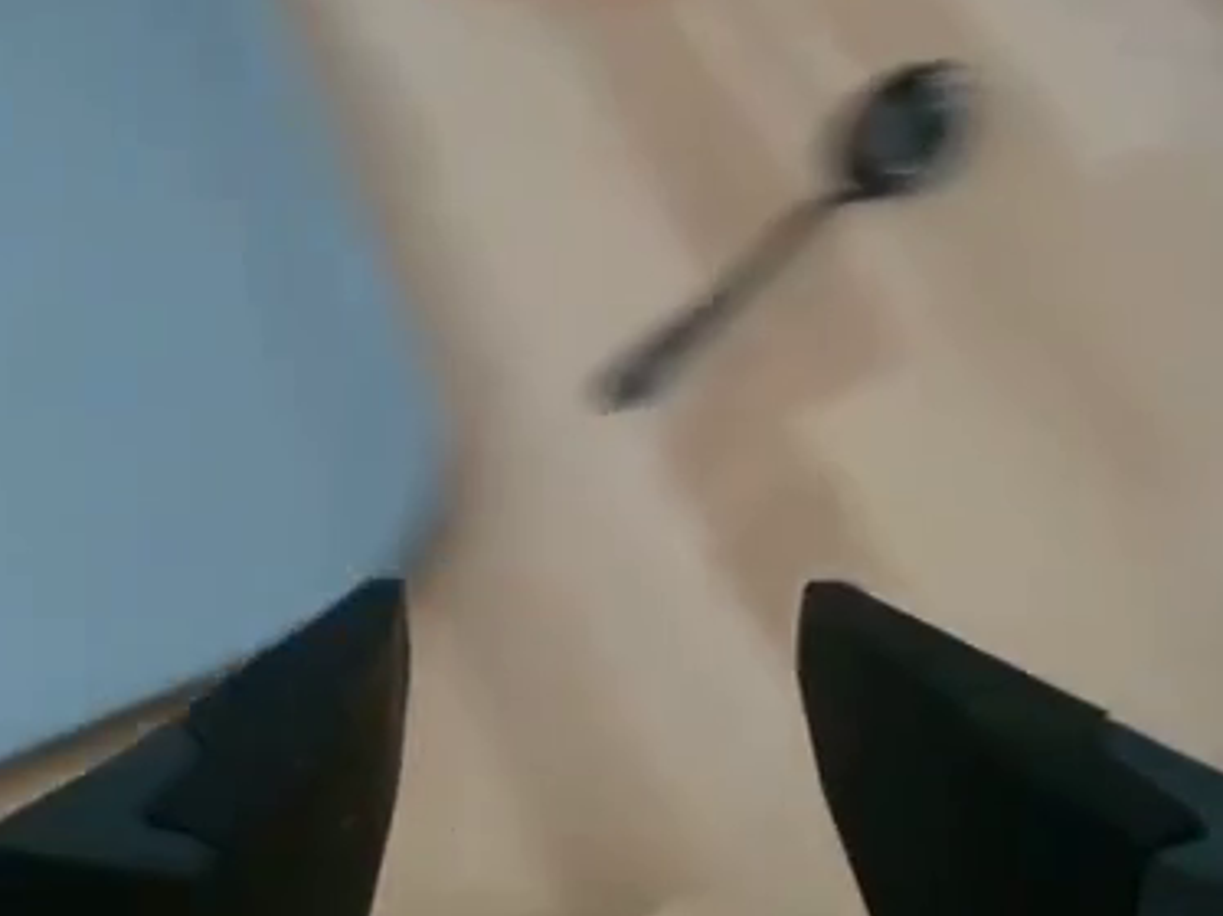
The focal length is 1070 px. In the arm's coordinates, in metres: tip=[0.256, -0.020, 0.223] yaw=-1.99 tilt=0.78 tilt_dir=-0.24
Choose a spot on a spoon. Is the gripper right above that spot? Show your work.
Spoon: at (891, 145)
Going straight down, the gripper lands at: (676, 838)
Gap right in the image ≈ 0.094 m
Gap up in the image ≈ 0.239 m
Image right, in the arm's axes = (cos(yaw), sin(yaw)) = (cos(-1.99), sin(-1.99)) = (-0.407, -0.913)
Image up, in the arm's axes = (-sin(yaw), cos(yaw)) = (0.913, -0.407)
Move = gap right × image right + gap up × image up = 0.094 × (-0.407, -0.913) + 0.239 × (0.913, -0.407) = (0.180, -0.183) m
Goal = tip + move = (0.256, -0.020) + (0.180, -0.183) = (0.436, -0.203) m
Length of the move = √(0.180² + (-0.183)²) = 0.257 m
Lined up (within 0.02 m)? 0.257 ≥ 0.02, so no
